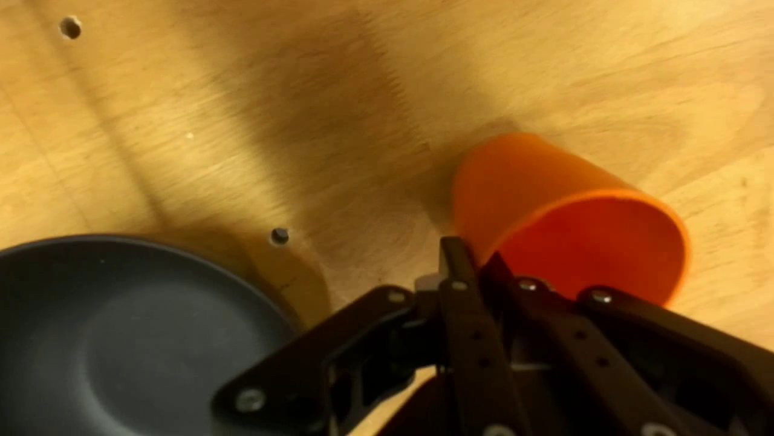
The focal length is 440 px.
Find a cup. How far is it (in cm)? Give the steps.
Pixel: (538, 172)
Opposite edges: (454, 180), (686, 266)
Apparent span = √((686 − 454)² + (266 − 180)²) = 247 px
Physical span ≈ 10.1 cm
Depth = focal length × physical span / apparent span = 440 × 10.1 / 247 = 18.0 cm
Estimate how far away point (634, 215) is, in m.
0.183
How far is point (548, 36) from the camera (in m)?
0.220
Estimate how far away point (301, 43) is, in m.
0.210
